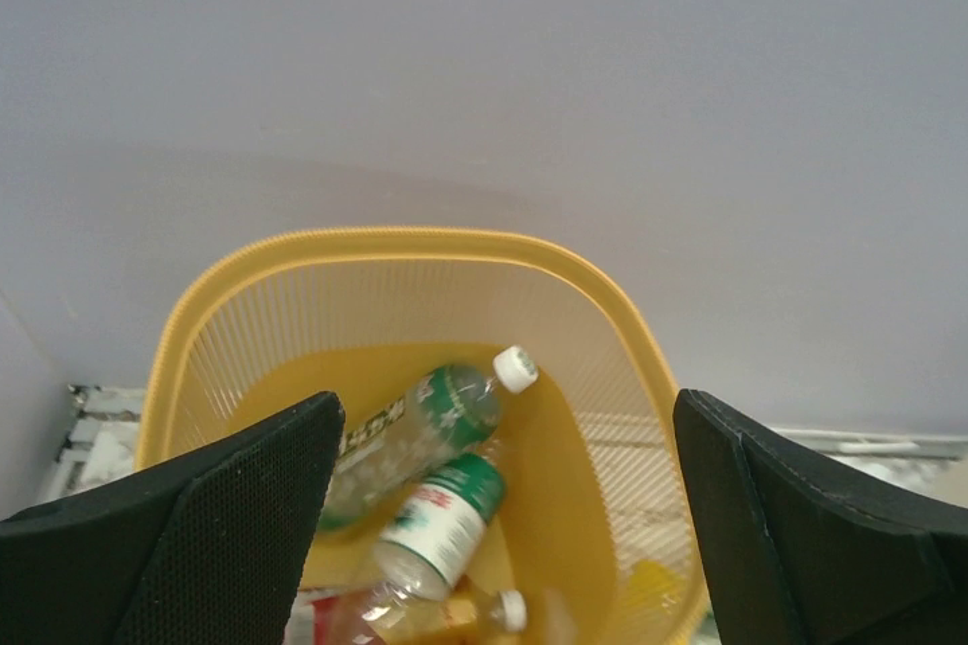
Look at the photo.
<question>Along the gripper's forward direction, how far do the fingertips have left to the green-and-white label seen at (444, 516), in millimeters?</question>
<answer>74mm</answer>
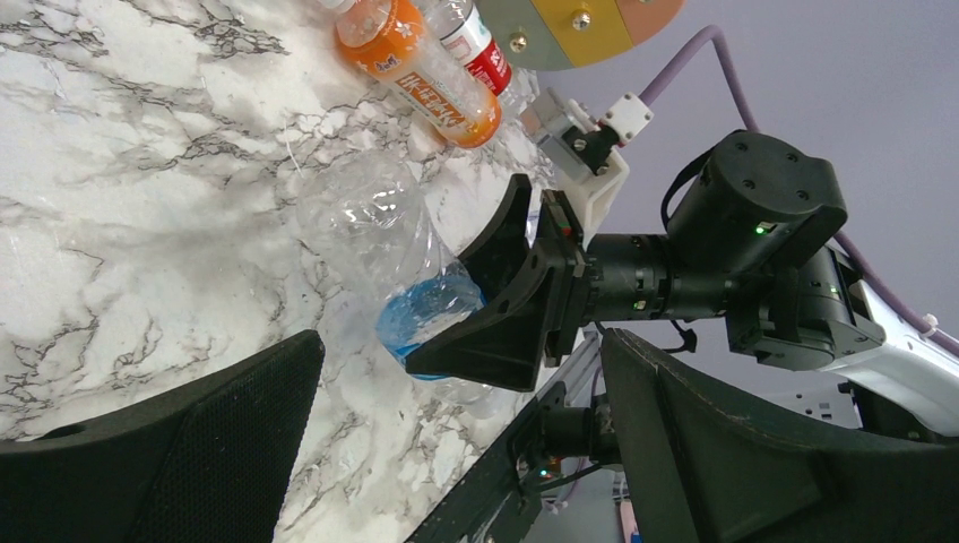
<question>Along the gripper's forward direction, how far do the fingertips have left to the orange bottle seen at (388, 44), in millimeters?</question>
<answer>288mm</answer>
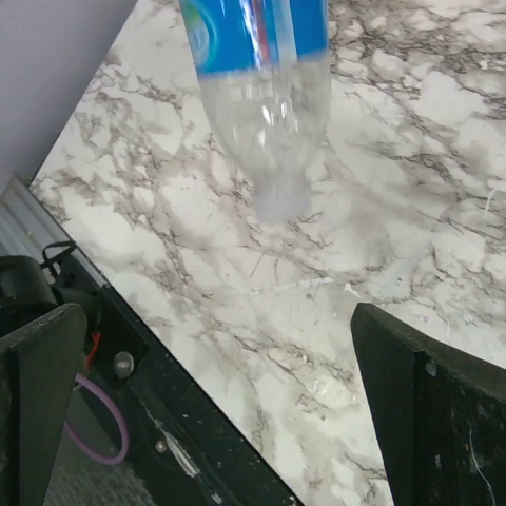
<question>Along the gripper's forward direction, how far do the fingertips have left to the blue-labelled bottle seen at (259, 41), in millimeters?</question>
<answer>102mm</answer>
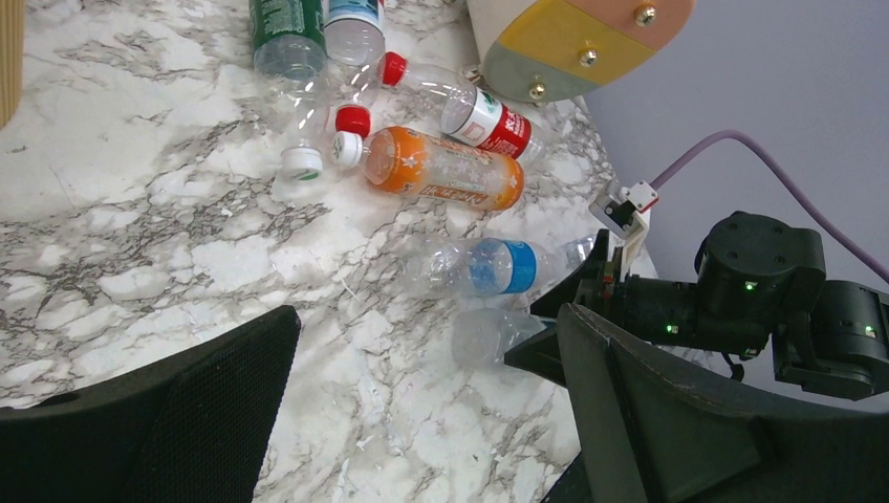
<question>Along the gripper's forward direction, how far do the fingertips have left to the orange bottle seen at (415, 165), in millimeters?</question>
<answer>257mm</answer>
